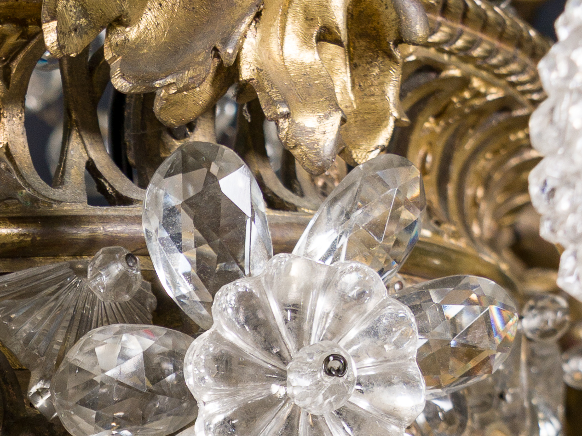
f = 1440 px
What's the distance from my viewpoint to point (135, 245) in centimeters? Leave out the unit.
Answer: 33.8
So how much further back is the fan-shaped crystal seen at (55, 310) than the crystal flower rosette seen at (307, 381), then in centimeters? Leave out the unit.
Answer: 4.6
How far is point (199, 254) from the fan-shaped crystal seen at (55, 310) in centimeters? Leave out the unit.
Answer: 3.9
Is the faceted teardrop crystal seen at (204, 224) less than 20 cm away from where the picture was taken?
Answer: no
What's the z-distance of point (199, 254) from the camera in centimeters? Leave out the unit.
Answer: 31.6
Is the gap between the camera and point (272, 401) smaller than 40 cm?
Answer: yes
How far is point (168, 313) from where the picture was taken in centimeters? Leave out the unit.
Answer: 34.6
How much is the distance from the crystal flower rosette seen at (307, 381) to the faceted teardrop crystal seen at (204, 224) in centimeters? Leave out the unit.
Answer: 4.9
